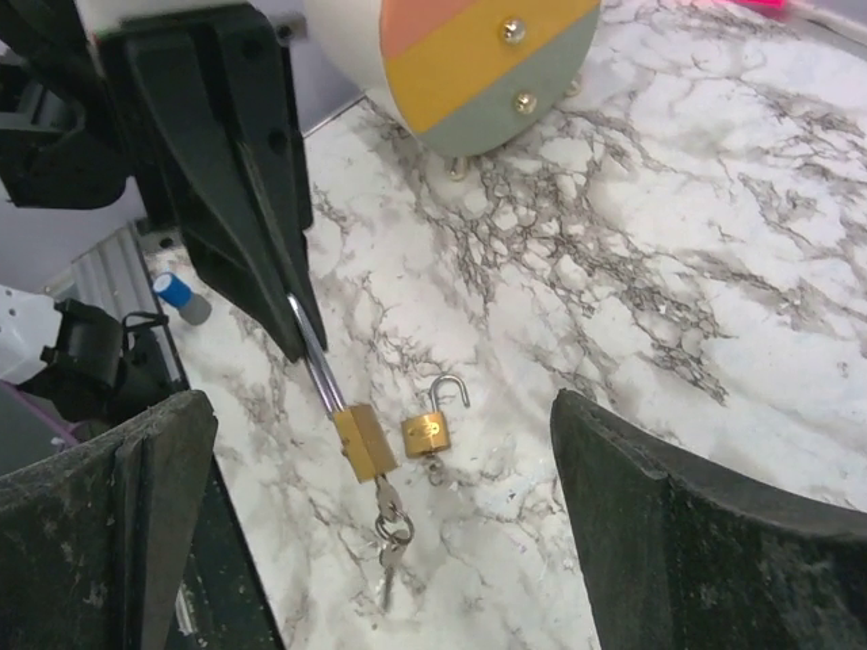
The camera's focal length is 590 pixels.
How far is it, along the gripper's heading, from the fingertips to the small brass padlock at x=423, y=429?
16.6 cm
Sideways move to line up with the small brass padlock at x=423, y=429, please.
right 2.5 cm
